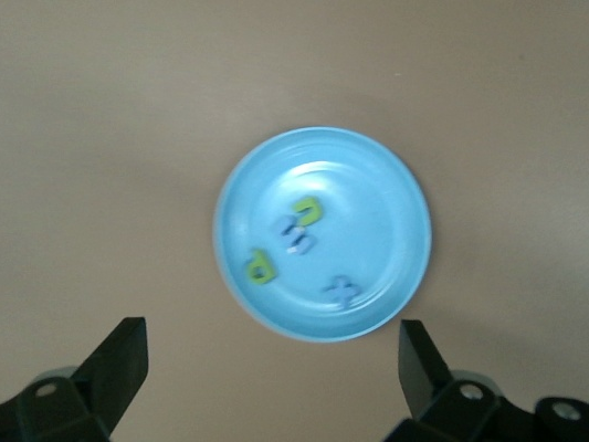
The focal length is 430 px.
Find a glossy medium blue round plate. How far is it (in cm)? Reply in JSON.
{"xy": [322, 231], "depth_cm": 41.6}
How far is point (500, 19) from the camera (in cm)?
38.9
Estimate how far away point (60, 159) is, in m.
0.475
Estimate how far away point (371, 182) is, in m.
0.402
